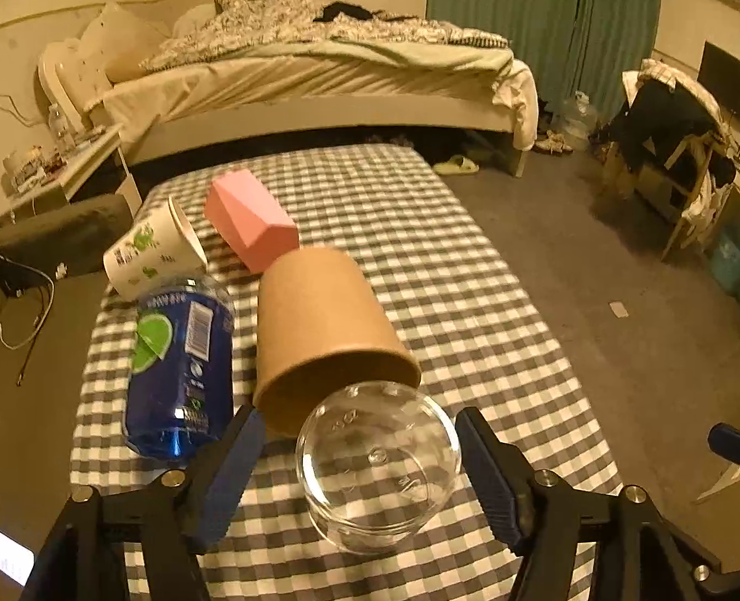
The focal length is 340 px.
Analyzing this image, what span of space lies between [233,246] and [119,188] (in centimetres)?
113.7

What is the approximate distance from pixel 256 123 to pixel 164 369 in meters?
1.250

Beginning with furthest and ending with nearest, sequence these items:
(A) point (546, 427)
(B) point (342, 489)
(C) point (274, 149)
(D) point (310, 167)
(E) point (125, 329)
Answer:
(C) point (274, 149)
(D) point (310, 167)
(E) point (125, 329)
(A) point (546, 427)
(B) point (342, 489)

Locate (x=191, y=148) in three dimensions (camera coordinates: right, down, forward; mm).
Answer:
(-697, -617, 1106)

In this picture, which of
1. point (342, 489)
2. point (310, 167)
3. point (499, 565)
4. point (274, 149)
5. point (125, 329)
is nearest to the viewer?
point (342, 489)

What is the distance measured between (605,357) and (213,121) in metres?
1.572

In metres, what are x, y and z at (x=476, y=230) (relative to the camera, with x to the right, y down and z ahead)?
(0.110, -0.073, 0.332)

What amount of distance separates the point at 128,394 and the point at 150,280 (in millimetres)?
131

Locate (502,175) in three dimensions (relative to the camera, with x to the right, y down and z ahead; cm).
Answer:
(65.9, -63.3, 151.7)

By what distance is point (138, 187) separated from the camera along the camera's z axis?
4.070 feet

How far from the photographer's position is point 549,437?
0.626ft

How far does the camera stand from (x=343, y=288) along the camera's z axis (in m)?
0.172

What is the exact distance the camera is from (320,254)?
0.193 meters

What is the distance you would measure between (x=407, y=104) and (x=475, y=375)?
4.187 ft

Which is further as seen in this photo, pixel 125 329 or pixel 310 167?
pixel 310 167

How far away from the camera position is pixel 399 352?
0.150 meters

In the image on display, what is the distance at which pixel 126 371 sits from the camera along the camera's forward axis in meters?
0.205

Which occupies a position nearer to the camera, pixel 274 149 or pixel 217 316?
pixel 217 316

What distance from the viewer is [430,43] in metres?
1.034

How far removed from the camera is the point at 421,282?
0.277 meters

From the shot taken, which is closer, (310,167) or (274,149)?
(310,167)

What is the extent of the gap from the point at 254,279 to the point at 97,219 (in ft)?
1.783

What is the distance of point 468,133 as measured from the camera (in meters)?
1.716
